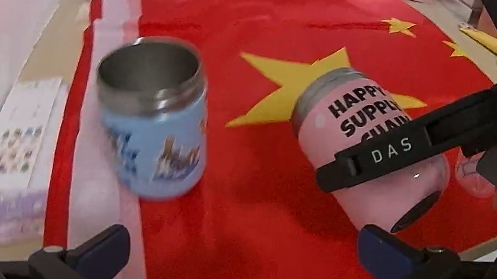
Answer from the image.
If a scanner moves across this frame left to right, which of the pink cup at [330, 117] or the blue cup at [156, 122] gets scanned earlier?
the blue cup
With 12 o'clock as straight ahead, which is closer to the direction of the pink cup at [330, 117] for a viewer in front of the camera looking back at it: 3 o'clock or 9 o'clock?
9 o'clock
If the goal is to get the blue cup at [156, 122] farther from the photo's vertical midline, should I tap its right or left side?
right
